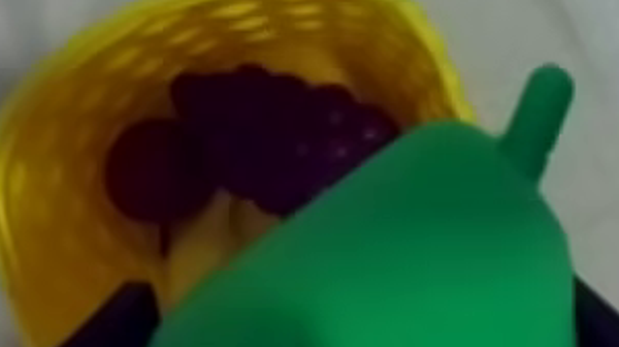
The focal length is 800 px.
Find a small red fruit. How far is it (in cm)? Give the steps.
Location: (147, 172)
Edges: (128, 128), (178, 223)
Size in pixels = √((178 − 128)² + (223 − 128)²) = 107 px
Physical size ≈ 4.9 cm
Distance from the camera = focal length × physical size / size in pixels = 800 × 4.9 / 107 = 36.6 cm
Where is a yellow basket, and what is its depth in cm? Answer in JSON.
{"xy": [27, 158], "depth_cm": 30.3}
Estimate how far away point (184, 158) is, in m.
0.352
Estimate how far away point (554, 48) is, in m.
0.365
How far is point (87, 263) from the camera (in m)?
0.326
